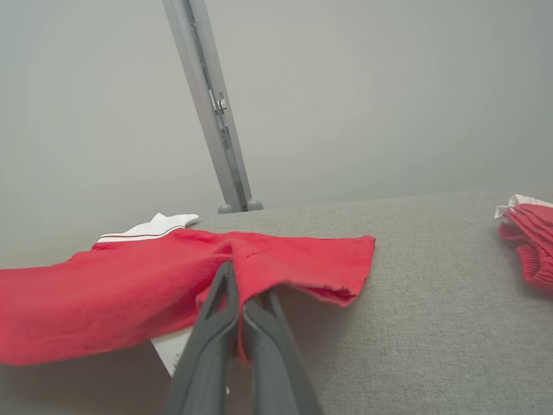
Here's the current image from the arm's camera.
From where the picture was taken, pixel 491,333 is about 0.246 m away.
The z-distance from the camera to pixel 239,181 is 0.803 m.
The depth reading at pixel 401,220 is 0.402 m.
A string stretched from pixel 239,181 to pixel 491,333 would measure 0.633 m.
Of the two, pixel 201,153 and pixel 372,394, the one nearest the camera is pixel 372,394.
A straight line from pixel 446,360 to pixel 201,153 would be 0.653 m long.
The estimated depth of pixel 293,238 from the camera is 0.367 m.
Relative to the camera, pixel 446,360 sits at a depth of 0.232 m.
